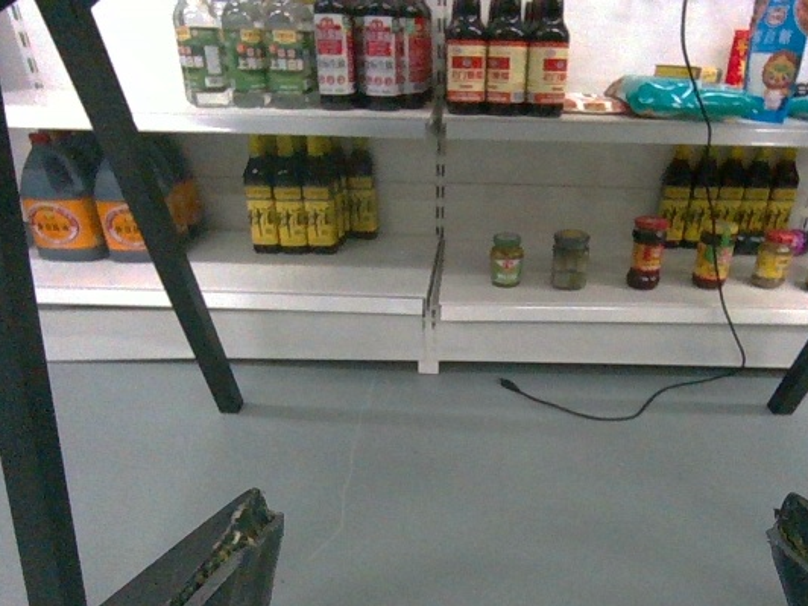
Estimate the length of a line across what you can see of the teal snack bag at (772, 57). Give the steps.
True size ≈ 8.8 cm
Opposite edges: (749, 54), (800, 62)
Apparent size = sqrt((800 - 749)^2 + (62 - 54)^2) = 52 px
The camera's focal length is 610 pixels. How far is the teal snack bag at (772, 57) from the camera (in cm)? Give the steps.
Distance from the camera = focal length * true size / apparent size = 610 * 8.8 / 52 = 103.2 cm
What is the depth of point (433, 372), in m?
1.252
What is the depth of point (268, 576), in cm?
10.9
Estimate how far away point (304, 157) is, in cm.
126.1
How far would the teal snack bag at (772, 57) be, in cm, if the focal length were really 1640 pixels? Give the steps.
Distance from the camera = focal length * true size / apparent size = 1640 * 8.8 / 52 = 277.5 cm
